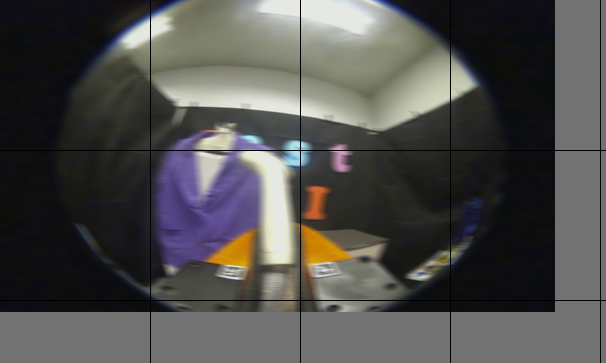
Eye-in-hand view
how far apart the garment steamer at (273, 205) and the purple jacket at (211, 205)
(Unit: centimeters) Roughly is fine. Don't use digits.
thirty-eight centimetres

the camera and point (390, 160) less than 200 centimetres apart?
yes

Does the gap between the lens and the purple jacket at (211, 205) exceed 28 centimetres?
yes

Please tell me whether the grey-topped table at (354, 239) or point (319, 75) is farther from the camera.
point (319, 75)

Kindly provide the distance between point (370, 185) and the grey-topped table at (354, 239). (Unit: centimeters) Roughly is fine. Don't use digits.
seventy-seven centimetres

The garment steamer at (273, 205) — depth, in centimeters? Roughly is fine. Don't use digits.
thirteen centimetres

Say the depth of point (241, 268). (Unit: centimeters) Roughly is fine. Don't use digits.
six centimetres

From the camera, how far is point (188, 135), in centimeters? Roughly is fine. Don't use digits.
one hundred twenty-six centimetres

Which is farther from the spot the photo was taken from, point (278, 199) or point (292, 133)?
point (292, 133)

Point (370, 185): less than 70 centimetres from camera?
no

